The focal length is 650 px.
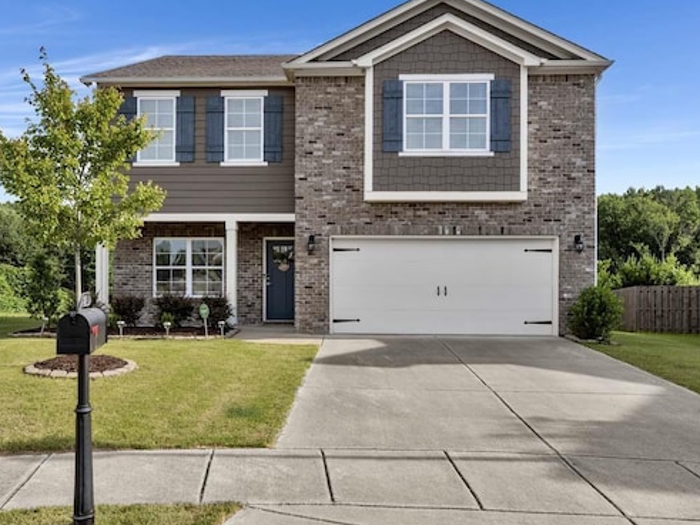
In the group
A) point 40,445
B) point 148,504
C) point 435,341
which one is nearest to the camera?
point 148,504

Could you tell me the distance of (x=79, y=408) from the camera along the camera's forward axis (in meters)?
3.98

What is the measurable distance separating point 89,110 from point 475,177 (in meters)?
8.11

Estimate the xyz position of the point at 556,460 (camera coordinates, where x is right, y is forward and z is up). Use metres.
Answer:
(1.80, 5.63, -1.72)

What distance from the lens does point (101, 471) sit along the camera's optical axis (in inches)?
195

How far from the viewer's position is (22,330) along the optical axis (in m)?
14.3

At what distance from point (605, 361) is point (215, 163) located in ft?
31.6

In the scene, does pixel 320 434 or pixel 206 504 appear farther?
pixel 320 434

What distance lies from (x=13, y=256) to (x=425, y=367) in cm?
4490

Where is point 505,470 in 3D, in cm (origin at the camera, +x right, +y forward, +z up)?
(127, 531, -170)

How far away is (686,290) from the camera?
21698mm

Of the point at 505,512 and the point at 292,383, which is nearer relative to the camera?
the point at 505,512

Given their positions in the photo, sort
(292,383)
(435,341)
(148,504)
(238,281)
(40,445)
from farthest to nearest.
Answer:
(238,281) > (435,341) > (292,383) > (40,445) > (148,504)

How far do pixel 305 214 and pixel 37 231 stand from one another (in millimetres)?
6096

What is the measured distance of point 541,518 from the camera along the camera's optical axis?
14.0ft

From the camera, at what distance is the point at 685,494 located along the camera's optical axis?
4842 mm

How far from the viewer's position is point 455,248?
48.2 ft

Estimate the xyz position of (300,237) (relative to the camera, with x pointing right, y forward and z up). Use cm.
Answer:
(-114, 1472, 56)

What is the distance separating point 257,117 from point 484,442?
11.4 meters

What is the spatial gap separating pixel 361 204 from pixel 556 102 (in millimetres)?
4873

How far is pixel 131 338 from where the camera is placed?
43.5ft

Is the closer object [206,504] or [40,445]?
[206,504]

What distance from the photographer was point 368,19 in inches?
577
